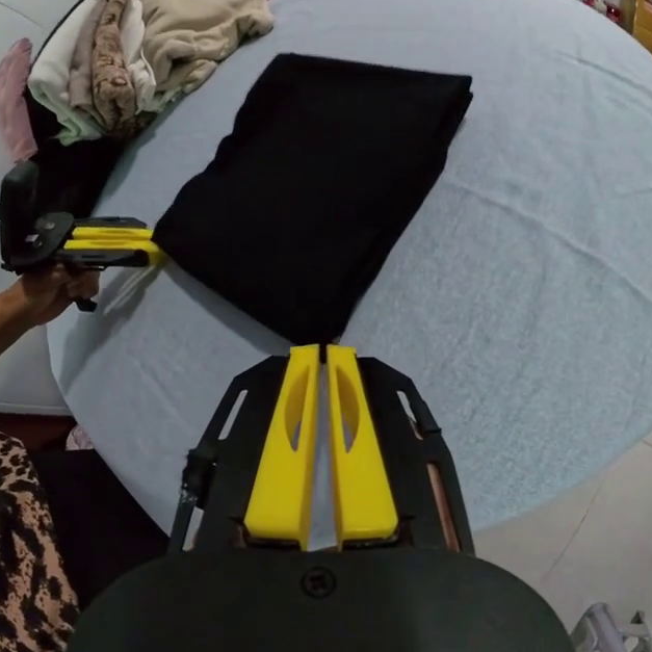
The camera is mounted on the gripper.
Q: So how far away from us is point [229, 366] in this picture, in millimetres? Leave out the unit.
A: 260
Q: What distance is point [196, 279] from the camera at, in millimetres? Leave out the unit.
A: 290
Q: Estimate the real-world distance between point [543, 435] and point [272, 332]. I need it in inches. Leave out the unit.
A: 8.9
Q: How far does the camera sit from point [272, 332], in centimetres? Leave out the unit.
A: 25.2
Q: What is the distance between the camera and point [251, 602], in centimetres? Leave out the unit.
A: 3.5
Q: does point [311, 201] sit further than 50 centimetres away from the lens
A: no
